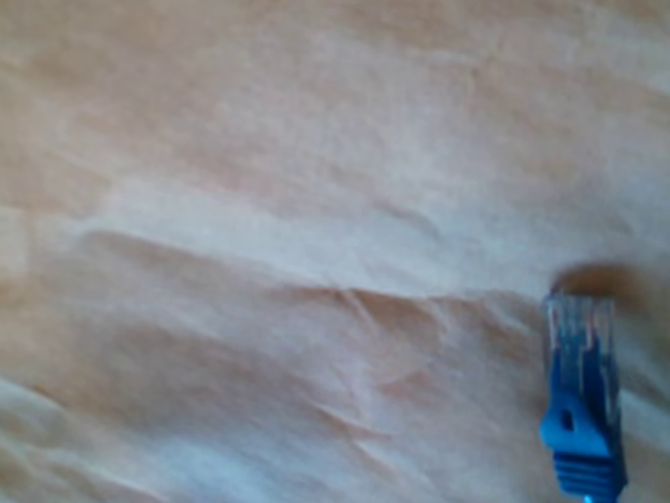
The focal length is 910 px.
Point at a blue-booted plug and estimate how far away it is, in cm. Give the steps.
Location: (582, 394)
Endpoints: (545, 412), (619, 406)
Span in pixels = sqrt((619 - 545)^2 + (412 - 406)^2) = 74 px
Physical span ≈ 1.4 cm
Depth = focal length * physical span / span in pixels = 910 * 1.4 / 74 = 17.2 cm
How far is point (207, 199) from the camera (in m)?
0.182
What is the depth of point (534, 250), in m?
0.163
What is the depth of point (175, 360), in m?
0.214
